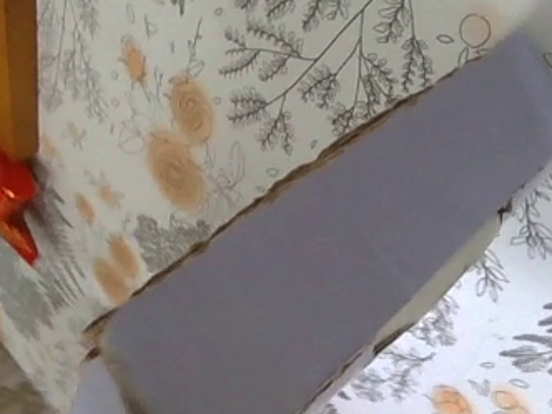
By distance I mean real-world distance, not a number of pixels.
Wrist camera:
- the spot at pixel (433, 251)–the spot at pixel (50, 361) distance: 575 millimeters
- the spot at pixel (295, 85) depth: 232 millimeters
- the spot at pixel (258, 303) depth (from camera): 103 millimeters
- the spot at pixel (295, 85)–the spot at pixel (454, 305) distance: 95 millimeters
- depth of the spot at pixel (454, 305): 225 millimeters
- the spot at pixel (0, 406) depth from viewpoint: 765 millimeters
